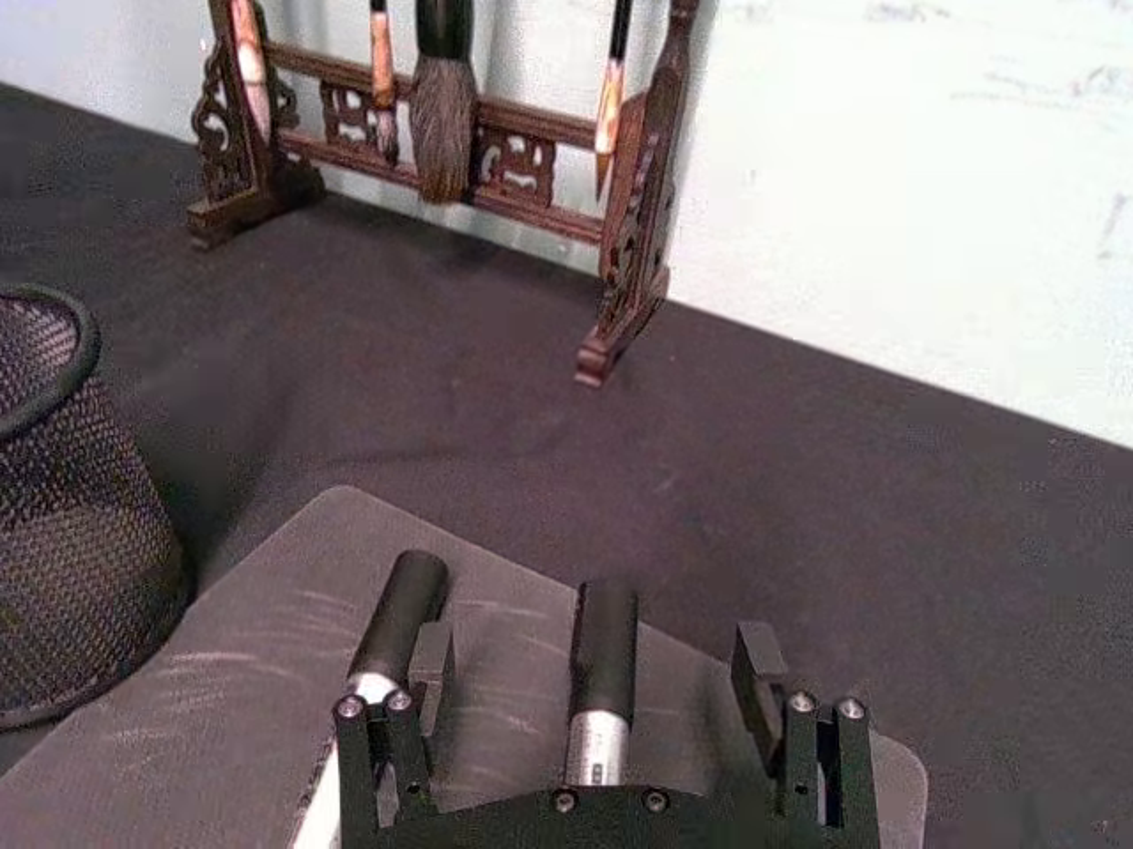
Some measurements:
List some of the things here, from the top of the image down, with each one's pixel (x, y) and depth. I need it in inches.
calligraphy brush: [246, 32], 13.9 in
calligraphy brush: [383, 73], 13.2 in
calligraphy brush: [445, 94], 12.3 in
calligraphy brush: [606, 135], 12.0 in
wooden brush stand: [248, 181], 16.7 in
black mesh pen holder: [94, 579], 7.4 in
black and silver marker: [413, 593], 8.6 in
black and silver marker: [602, 657], 8.1 in
gray mat: [215, 741], 7.8 in

